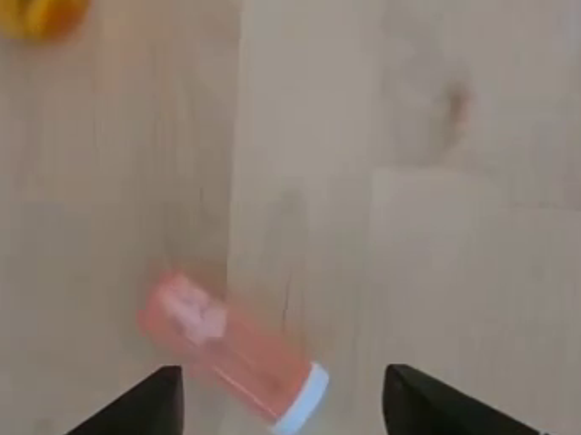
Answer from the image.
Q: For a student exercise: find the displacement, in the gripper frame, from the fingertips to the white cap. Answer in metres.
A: right 0.011, down 0.042, forward 0.053
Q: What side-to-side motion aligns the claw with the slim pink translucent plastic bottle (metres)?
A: left 0.019
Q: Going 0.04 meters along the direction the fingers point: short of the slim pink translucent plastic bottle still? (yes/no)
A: yes
